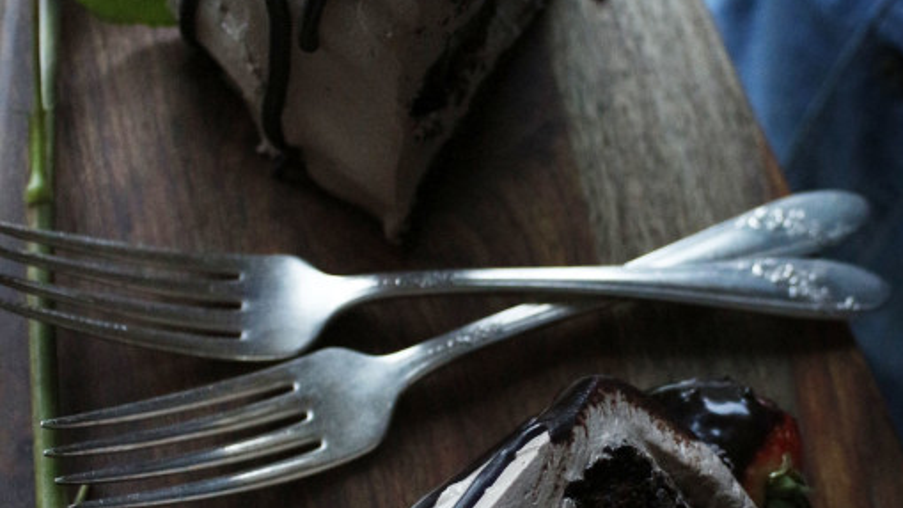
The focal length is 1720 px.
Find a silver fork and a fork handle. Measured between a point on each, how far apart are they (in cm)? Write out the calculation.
Silver fork: at (330, 391), depth ≈ 36.4 cm
Fork handle: at (671, 285), depth ≈ 38.8 cm
Gap across the image ≈ 7.6 cm
Depth gap = 38.8 - 36.4 = 2.4 cm
Straight-line distance = sqrt(gap across the image^2 + depth gap^2) = sqrt(7.6^2 + 2.4^2) = 8.0 cm
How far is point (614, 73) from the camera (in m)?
0.43
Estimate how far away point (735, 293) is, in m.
0.39
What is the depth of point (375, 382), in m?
0.37
